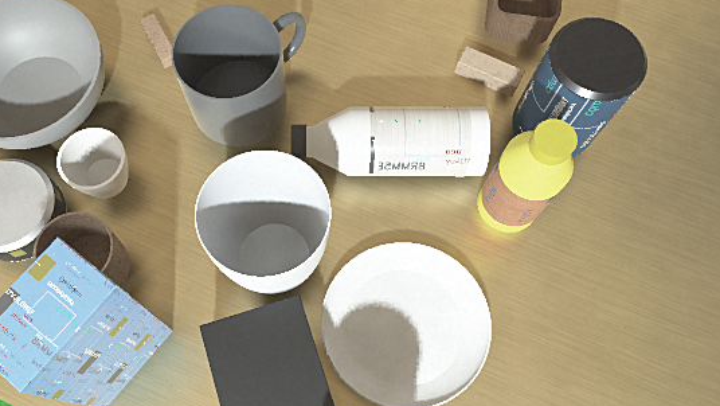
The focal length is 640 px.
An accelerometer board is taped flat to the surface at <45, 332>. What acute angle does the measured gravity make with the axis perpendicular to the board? 0 deg
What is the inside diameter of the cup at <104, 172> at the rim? 5.2 centimeters
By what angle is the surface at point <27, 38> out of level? 45 deg
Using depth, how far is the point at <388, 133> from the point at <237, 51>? 17.6 centimeters
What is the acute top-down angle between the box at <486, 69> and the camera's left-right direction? 26 deg
